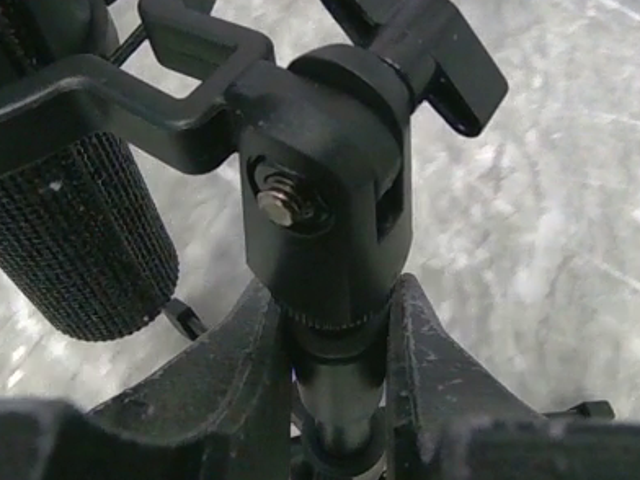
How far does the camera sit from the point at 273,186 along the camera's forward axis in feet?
0.289

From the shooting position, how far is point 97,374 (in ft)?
0.961

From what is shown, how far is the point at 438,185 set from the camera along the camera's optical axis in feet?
1.084

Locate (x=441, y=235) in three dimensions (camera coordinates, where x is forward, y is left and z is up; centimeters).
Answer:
(31.7, -5.5, 0.2)

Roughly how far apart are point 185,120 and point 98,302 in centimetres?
10.1

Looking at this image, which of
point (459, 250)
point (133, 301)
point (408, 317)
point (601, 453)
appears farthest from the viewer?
point (459, 250)

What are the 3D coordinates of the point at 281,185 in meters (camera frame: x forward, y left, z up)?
(0.087, 0.005, 0.007)

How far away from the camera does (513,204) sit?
323mm

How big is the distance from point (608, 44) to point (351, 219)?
340 millimetres

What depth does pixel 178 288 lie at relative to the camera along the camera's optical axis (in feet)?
1.017

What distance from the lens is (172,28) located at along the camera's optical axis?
10.8 centimetres

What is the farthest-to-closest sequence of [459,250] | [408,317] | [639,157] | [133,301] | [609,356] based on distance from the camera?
[639,157]
[459,250]
[609,356]
[133,301]
[408,317]

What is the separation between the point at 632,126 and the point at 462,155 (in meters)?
0.091

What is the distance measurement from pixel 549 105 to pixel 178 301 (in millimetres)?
206

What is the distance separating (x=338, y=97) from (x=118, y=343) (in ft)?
0.773

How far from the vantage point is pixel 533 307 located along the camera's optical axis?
29.8cm

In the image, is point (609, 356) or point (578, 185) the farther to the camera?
point (578, 185)

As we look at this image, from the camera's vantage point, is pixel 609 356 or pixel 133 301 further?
pixel 609 356

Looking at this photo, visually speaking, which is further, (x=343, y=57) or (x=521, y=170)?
(x=521, y=170)

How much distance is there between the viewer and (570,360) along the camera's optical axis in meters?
0.286

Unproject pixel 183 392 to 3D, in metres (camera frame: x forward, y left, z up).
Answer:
(0.085, 0.016, -0.018)

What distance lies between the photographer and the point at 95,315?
18.8cm

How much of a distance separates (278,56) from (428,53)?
0.967ft
